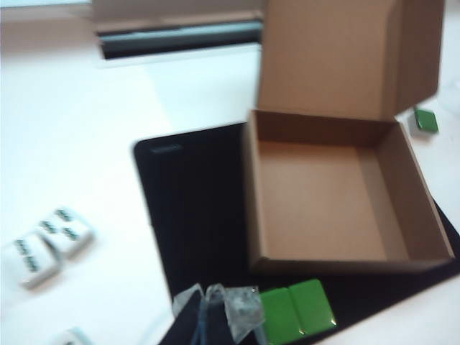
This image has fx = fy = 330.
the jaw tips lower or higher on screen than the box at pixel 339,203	lower
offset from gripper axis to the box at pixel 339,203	0.137m right, then 0.152m down
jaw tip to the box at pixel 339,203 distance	0.345m
